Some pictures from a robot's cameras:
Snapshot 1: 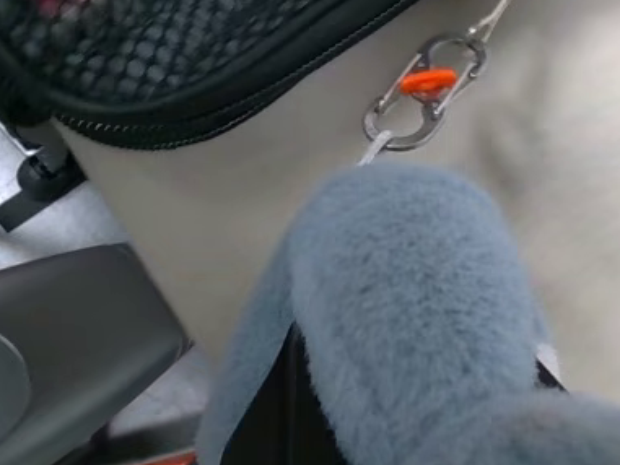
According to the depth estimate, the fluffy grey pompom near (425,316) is 6.7cm from the camera.
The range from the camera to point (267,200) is 15.9cm.
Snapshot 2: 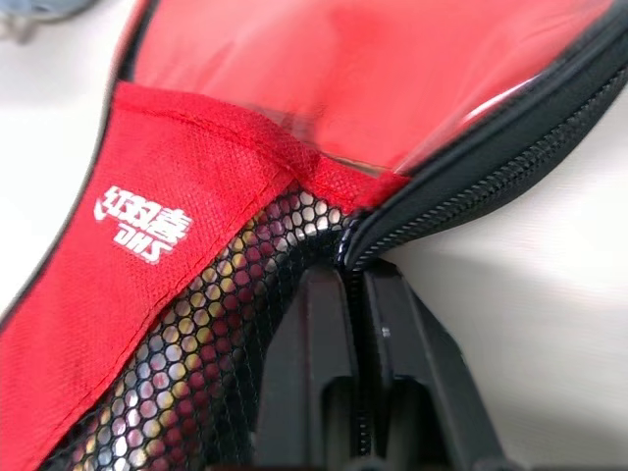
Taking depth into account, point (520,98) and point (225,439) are 9.6cm apart.
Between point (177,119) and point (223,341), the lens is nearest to point (223,341).
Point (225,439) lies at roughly 8.7cm from the camera.
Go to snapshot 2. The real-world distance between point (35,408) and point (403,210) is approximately 11.4cm.
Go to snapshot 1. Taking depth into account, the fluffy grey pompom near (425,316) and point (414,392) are 0.9cm apart.
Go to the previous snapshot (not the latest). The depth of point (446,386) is 6.3cm.
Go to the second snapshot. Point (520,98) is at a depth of 7.5cm.
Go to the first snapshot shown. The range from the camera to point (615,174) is 17.2cm.
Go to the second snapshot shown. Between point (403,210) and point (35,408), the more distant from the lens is point (35,408).
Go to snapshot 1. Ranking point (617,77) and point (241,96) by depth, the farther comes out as point (617,77).
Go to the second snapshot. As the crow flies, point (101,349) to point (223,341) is 3.7cm.
